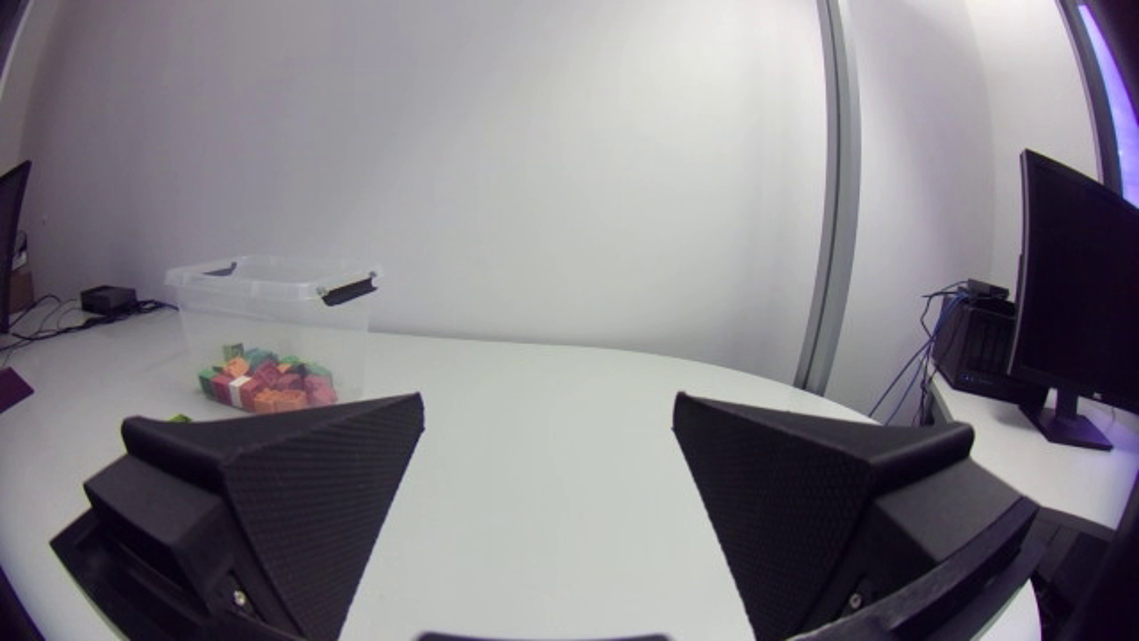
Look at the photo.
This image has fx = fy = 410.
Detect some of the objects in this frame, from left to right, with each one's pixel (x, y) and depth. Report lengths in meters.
colorful wooden block: [251, 389]; 0.384 m
clear plastic bin: [262, 333]; 0.356 m
colorful wooden block: [264, 401]; 0.386 m
colorful wooden block: [285, 399]; 0.379 m
colorful wooden block: [290, 380]; 0.369 m
colorful wooden block: [319, 396]; 0.395 m

